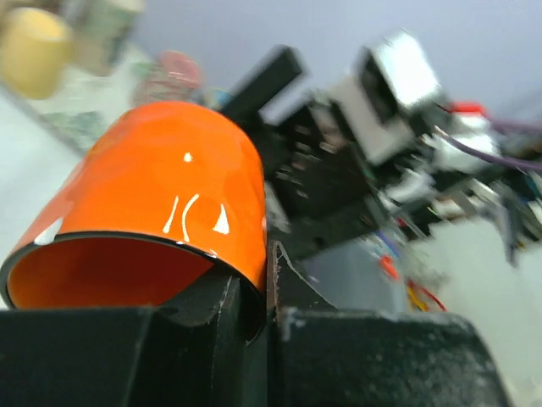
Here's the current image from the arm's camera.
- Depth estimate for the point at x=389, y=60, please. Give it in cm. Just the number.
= 17.7
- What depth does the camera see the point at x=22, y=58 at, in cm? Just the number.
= 43.7
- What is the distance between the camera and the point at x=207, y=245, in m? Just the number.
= 0.097
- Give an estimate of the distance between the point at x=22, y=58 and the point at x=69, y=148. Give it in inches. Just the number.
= 5.0
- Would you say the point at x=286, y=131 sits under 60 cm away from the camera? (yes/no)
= Yes.
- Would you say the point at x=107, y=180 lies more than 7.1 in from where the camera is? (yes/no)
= No.
